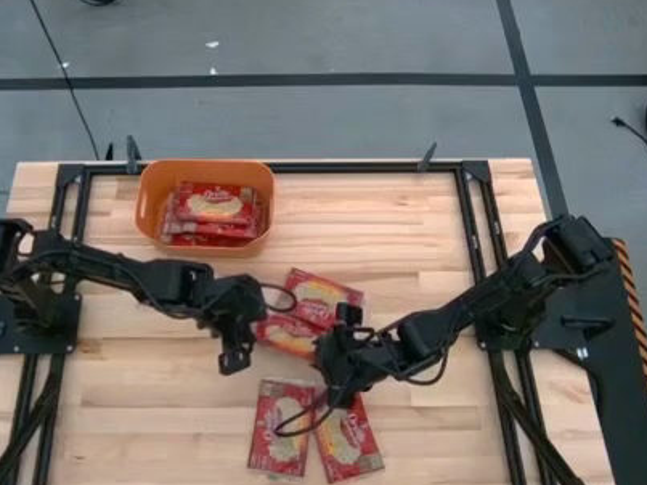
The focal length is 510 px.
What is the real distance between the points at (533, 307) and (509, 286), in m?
0.243
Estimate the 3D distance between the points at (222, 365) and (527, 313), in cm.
52.9
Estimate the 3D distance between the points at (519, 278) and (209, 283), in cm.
43.6
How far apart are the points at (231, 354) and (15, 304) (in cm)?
36.9
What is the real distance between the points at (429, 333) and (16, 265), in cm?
57.7
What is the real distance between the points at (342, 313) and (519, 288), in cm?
30.7
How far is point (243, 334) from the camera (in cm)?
87.8
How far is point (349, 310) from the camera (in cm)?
89.7
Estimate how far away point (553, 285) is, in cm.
67.7
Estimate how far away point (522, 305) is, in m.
0.876
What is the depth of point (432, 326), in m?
0.746
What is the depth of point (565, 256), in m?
0.683
